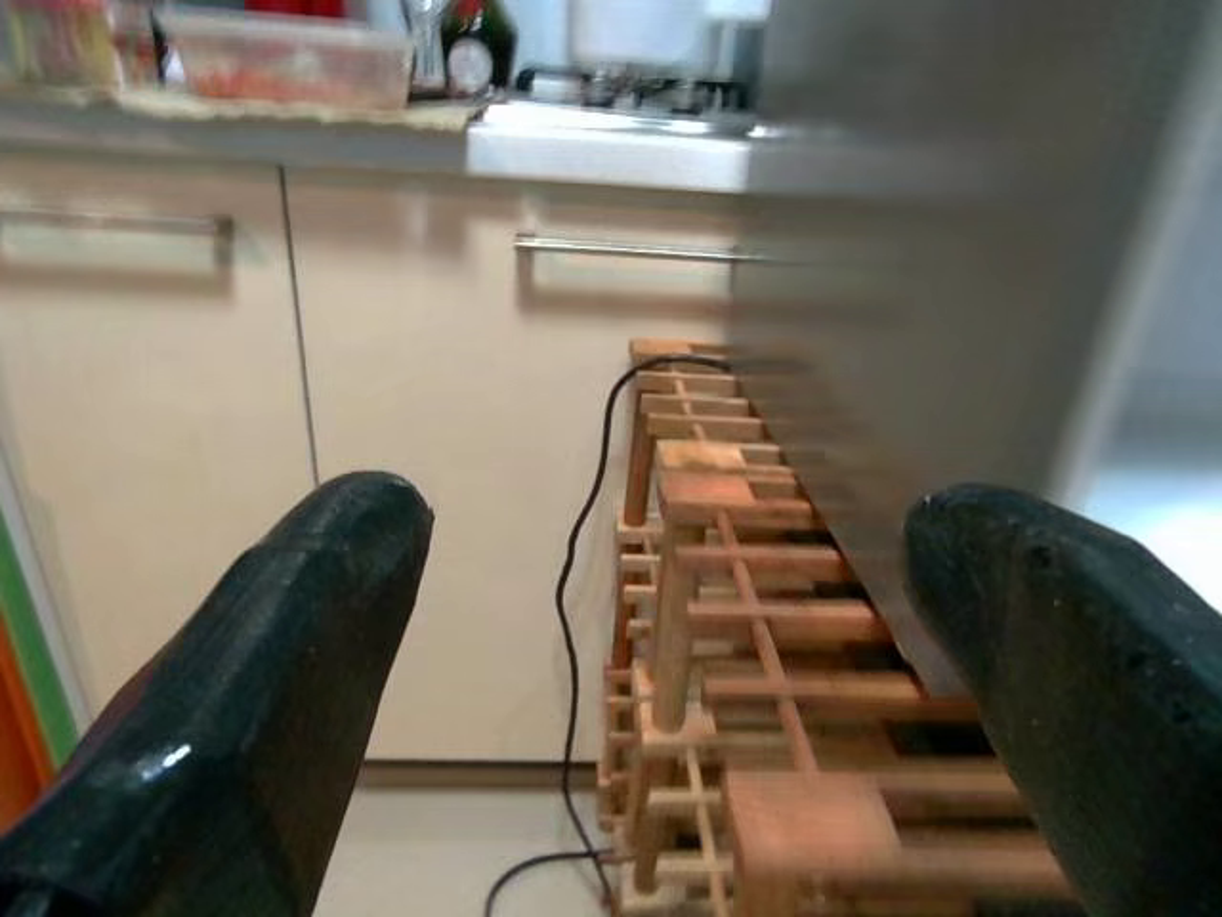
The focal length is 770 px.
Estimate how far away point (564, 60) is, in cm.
91.8
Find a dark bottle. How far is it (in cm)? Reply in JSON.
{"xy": [478, 46], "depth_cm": 85.2}
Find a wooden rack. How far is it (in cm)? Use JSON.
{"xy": [783, 768], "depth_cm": 27.1}
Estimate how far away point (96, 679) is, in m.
0.81
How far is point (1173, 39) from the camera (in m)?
0.17
